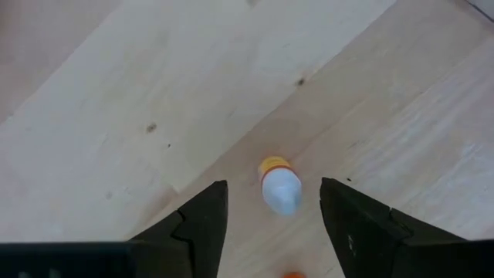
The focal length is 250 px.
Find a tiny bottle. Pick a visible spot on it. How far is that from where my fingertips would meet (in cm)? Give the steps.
Where the fingertips would meet: at (272, 185), depth ≈ 11.0 cm
Tiny bottle: at (280, 181), depth ≈ 10.3 cm
Ahead = object depth - fingertip depth = 10.3 - 11.0 = -0.7 cm
Right of the fingertips ≈ 0.3 cm
Down from the fingertips ≈ -0.2 cm
Distance = √(ahead² + right² + down²) = √((-0.7)² + 0.3² + (-0.2)²) = 0.8 cm
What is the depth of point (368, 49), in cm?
13.3
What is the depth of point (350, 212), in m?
0.078
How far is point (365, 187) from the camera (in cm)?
14.5
